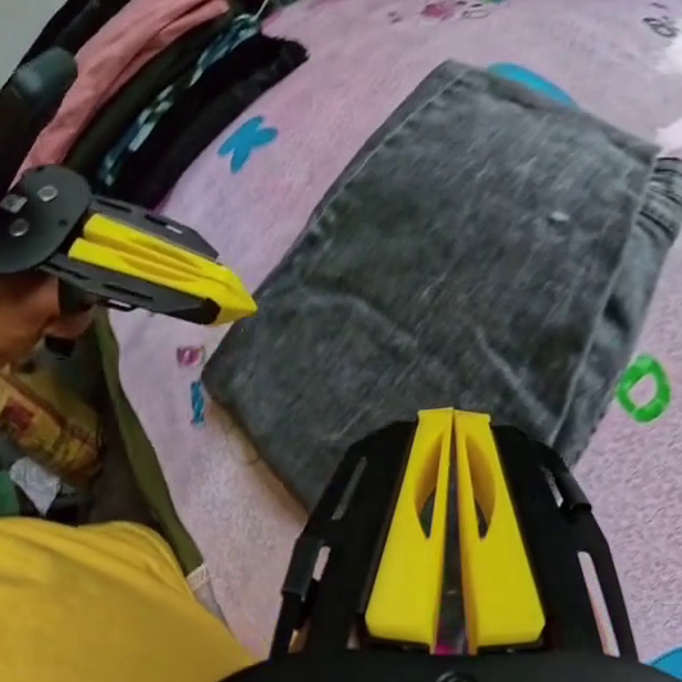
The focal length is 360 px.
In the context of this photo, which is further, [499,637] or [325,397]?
[325,397]

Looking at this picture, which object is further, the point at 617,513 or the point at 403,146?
the point at 403,146

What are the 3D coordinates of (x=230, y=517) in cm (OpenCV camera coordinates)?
(-11.4, 16.1, 31.7)

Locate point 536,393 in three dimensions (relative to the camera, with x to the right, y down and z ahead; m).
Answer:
(0.111, 0.028, 0.182)

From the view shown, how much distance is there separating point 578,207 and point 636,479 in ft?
0.617

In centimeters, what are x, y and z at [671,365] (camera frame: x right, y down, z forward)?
(21.9, 0.6, 17.2)

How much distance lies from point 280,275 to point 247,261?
3.73 inches

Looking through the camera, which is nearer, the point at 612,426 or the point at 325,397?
the point at 612,426

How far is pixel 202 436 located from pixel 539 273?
0.338 m

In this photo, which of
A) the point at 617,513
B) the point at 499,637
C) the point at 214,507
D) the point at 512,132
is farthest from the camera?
the point at 214,507

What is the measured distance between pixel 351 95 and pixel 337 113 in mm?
32

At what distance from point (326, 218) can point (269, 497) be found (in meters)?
0.239

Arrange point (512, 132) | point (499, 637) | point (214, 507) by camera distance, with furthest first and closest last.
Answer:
point (214, 507), point (512, 132), point (499, 637)

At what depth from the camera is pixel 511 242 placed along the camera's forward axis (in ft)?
0.682

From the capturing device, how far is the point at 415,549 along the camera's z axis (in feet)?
0.211

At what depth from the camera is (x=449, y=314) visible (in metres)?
0.223

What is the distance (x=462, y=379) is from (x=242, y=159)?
411 millimetres

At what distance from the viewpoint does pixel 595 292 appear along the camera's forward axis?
172mm

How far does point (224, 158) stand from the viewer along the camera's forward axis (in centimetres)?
47.1

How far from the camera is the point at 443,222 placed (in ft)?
0.773

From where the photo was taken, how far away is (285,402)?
0.274 metres

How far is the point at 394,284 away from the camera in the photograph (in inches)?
9.78

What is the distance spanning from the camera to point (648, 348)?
181mm
